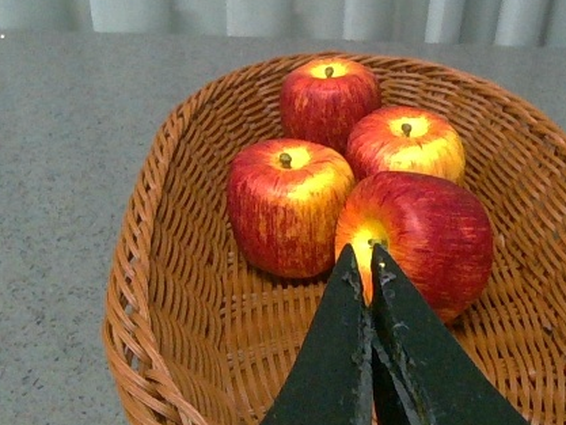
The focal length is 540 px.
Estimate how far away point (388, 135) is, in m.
0.302
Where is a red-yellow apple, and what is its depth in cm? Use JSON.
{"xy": [428, 219], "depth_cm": 22.3}
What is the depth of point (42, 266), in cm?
31.0
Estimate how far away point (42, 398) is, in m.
0.238
